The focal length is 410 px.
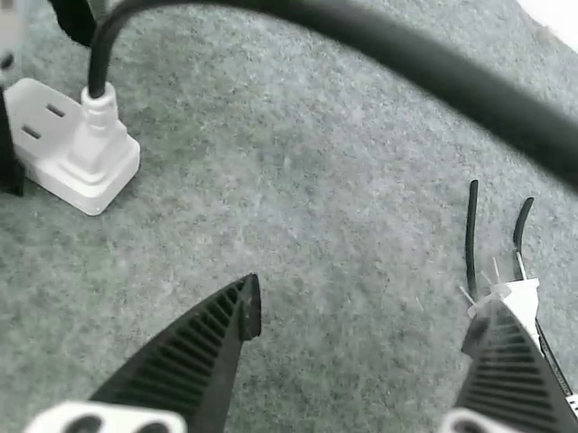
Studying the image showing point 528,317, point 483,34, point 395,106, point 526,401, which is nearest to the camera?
point 526,401

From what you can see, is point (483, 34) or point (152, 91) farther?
point (483, 34)

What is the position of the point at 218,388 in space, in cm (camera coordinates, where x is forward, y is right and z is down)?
(9.4, -1.8, 3.9)

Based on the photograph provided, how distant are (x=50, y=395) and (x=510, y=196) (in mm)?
251

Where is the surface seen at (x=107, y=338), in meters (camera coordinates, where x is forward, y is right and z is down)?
(0.146, -0.067, 0.043)

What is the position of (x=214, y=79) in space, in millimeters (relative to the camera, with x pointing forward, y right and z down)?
(201, -40, -68)

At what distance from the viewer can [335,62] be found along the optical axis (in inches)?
9.24

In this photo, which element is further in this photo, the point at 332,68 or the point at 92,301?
the point at 332,68

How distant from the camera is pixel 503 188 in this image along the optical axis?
24.9 cm

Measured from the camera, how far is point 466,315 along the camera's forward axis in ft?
0.674

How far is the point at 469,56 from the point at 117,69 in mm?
229

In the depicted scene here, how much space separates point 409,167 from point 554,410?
0.538 ft

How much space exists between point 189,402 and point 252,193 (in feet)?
0.377

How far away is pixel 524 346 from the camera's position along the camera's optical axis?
0.095m

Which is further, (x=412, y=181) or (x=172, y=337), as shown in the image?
(x=412, y=181)

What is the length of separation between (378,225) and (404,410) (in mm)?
84

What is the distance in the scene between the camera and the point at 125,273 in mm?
155

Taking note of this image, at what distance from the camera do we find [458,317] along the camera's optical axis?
203 millimetres

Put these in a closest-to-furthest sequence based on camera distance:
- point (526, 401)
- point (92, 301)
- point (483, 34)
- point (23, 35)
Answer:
point (526, 401), point (92, 301), point (23, 35), point (483, 34)

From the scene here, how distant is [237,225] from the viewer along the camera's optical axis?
178 mm

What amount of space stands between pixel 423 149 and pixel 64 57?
0.186 m

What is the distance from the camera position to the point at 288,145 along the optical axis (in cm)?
20.3

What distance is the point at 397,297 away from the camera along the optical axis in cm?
19.4
